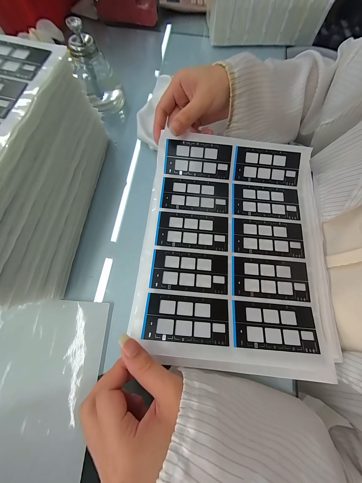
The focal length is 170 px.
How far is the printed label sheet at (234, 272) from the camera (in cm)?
21.0
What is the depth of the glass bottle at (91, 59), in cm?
27.2
